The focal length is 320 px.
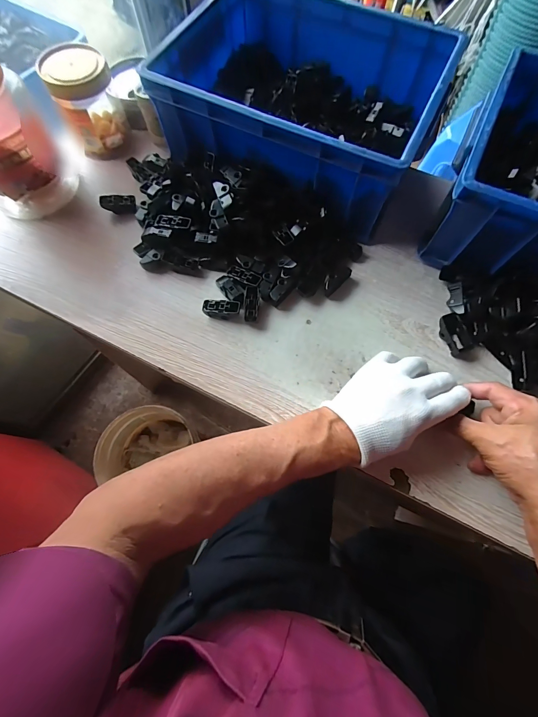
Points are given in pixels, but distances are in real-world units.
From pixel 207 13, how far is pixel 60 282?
1.340 feet

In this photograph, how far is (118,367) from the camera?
3.752 feet

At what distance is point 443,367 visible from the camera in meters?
0.393

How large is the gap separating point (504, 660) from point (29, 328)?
146.8 centimetres

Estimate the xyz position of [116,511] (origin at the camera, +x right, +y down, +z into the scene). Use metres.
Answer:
(-0.122, 0.122, 0.257)

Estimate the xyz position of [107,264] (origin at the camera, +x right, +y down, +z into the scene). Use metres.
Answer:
(-0.219, -0.128, 0.437)

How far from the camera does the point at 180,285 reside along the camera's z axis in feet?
1.407

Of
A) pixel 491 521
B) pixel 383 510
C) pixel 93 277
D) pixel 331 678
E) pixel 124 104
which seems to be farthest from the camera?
pixel 383 510

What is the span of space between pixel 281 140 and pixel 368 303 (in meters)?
0.219

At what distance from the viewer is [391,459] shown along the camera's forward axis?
351mm

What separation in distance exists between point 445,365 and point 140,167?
1.662 feet

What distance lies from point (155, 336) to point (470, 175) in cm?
39.1

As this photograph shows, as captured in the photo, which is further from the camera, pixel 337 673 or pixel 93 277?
pixel 93 277

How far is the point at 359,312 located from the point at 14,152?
0.460 metres

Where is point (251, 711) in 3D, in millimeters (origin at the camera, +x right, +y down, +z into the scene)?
(-11, 221, 202)

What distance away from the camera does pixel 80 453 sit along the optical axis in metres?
1.108

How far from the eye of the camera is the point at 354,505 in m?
1.053

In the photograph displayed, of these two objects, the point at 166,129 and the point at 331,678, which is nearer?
the point at 331,678

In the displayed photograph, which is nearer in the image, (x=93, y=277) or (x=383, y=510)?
(x=93, y=277)

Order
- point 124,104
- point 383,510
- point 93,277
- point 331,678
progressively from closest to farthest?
1. point 331,678
2. point 93,277
3. point 124,104
4. point 383,510

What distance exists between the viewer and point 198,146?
0.432m

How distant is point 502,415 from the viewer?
325 millimetres

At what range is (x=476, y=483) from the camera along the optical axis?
13.70 inches
